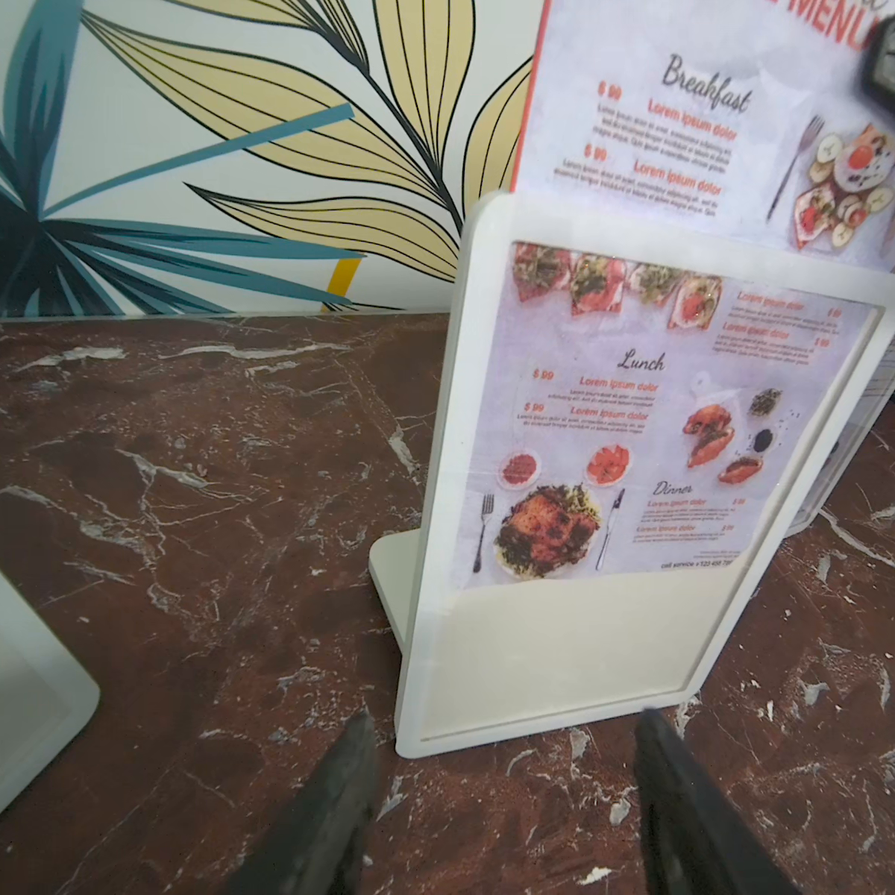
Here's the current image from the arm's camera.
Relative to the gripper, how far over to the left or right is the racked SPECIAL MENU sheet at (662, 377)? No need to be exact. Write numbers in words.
Right by five centimetres
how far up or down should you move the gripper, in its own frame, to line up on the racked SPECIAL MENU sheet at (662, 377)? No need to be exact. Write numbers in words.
Up by three centimetres
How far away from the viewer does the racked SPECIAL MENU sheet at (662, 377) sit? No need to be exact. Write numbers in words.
Sixteen centimetres
